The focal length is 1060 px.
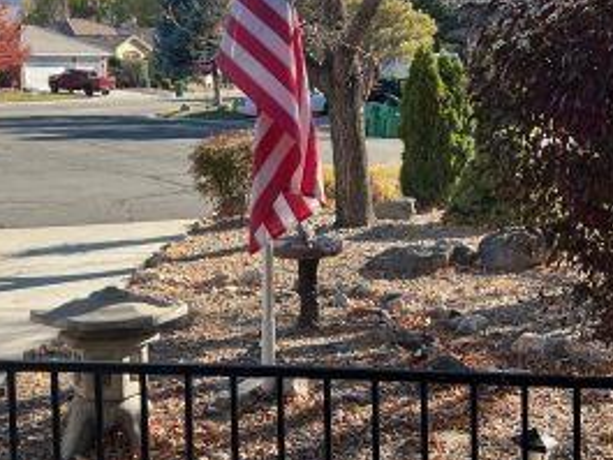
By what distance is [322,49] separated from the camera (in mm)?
10759

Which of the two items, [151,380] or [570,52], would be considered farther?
[151,380]

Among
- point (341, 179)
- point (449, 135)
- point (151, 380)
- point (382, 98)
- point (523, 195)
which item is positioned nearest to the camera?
point (523, 195)

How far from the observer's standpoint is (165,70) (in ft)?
215

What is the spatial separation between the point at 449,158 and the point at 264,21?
881cm

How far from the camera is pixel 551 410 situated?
17.3 feet

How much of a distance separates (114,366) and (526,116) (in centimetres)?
161

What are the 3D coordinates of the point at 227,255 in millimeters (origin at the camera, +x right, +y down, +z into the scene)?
(-734, 233, 9852)

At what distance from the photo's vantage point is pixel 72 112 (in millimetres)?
44152

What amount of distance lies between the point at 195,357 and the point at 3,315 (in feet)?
6.73

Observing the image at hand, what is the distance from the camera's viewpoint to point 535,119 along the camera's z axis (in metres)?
3.51

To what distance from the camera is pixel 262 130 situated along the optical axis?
5.05m

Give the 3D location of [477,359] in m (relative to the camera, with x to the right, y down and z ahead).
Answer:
(0.98, 0.74, 6.12)

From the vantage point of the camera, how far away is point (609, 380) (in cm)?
270

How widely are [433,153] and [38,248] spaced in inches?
207

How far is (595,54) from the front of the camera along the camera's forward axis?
3.26 meters

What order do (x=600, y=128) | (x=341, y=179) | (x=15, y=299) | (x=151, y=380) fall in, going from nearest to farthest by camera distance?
1. (x=600, y=128)
2. (x=151, y=380)
3. (x=15, y=299)
4. (x=341, y=179)

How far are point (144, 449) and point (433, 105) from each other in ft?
36.2

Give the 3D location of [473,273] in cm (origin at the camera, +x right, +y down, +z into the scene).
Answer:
(140, 36, 892)

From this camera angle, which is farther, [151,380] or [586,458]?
[151,380]

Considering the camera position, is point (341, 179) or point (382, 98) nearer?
point (341, 179)

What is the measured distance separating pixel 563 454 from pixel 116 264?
20.4 ft

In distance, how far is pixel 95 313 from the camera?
16.1ft
